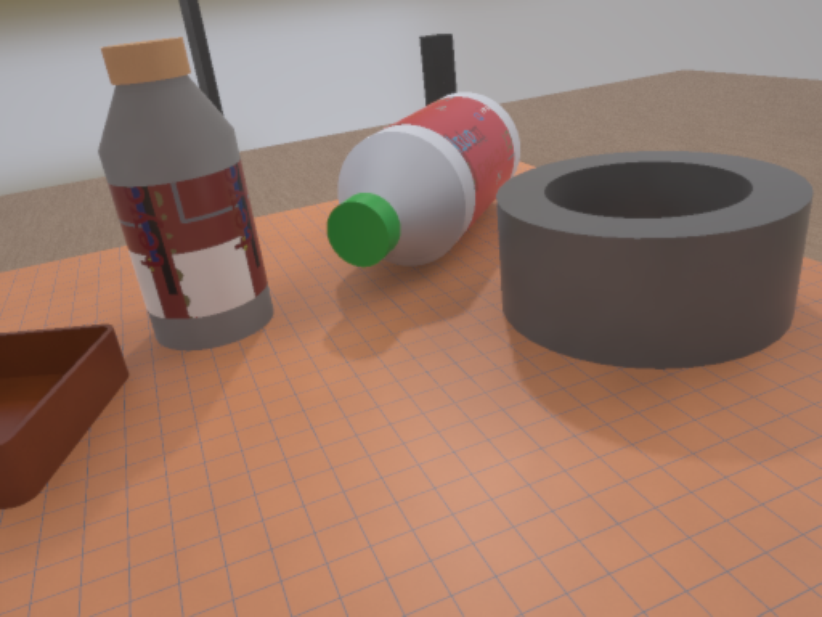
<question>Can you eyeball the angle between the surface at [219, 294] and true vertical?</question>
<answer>~0 degrees</answer>
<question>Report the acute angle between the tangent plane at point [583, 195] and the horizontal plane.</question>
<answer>~90 degrees</answer>
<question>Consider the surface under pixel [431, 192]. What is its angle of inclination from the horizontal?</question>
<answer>~72 degrees</answer>
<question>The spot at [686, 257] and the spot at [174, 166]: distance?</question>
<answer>~0.183 m</answer>
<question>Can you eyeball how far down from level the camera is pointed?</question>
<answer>~26 degrees</answer>
